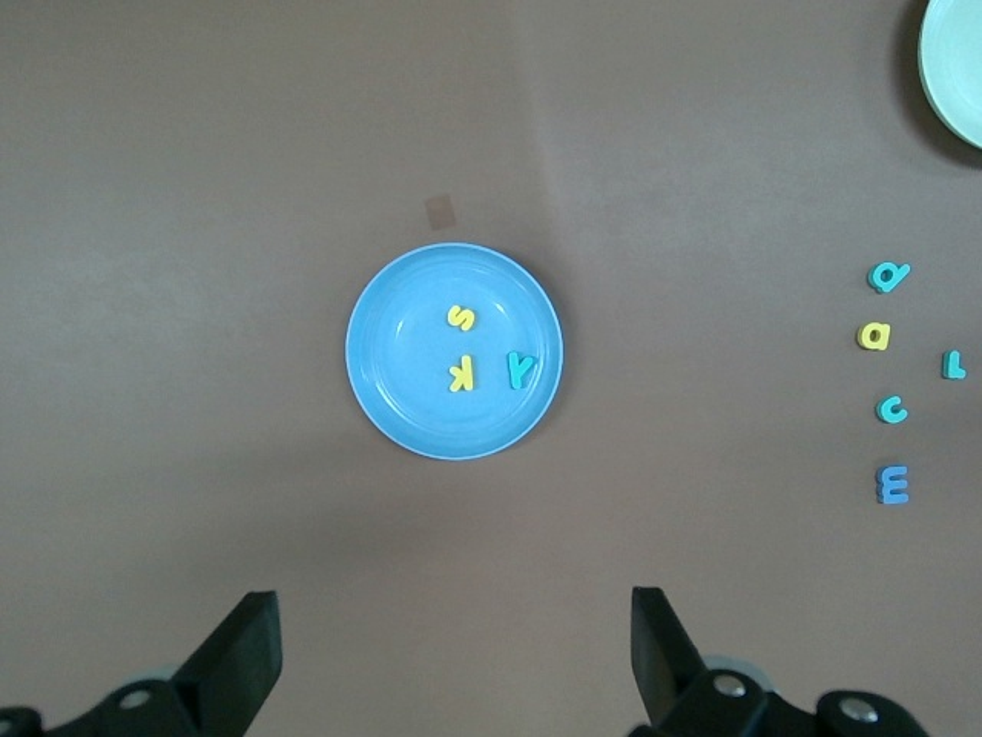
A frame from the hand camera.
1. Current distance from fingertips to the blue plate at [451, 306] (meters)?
0.412
